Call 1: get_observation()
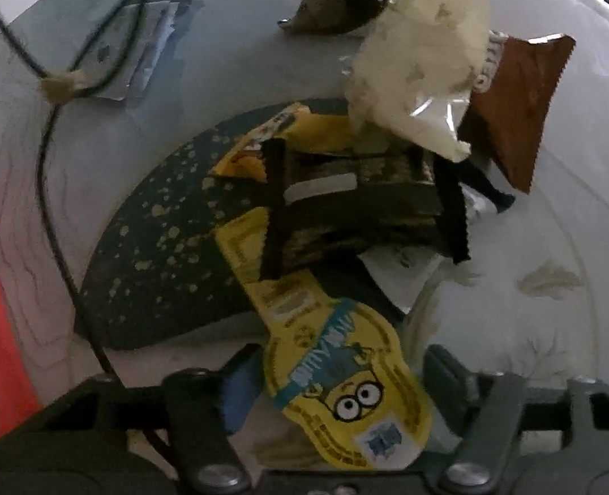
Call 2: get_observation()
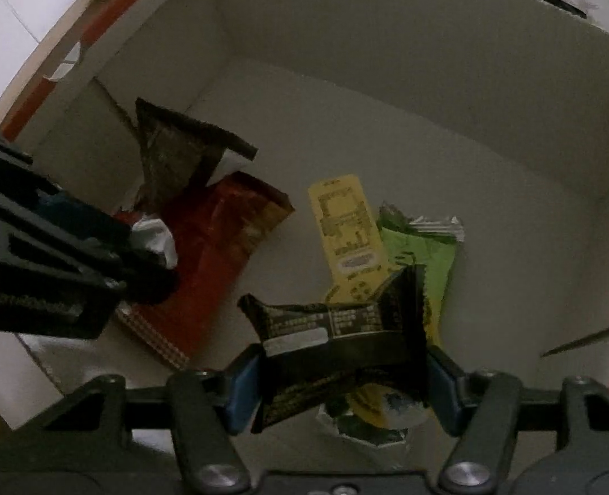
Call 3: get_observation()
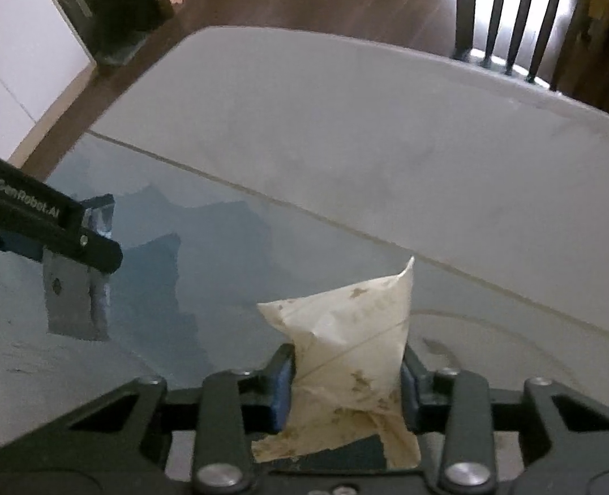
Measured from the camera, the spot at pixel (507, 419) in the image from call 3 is eight centimetres away.
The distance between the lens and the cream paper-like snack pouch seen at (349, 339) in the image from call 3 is thirteen centimetres.
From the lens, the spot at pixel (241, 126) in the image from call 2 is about twenty-seven centimetres away.
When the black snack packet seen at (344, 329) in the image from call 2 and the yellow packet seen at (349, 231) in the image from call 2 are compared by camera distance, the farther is the yellow packet.
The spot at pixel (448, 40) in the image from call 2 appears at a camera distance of eighteen centimetres.
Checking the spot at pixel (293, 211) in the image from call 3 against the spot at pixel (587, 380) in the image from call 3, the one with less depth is the spot at pixel (587, 380) in the image from call 3.
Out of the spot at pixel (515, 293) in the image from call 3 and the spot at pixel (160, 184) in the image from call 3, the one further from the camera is the spot at pixel (160, 184) in the image from call 3.
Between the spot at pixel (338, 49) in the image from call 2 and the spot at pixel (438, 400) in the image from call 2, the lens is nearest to the spot at pixel (438, 400) in the image from call 2.
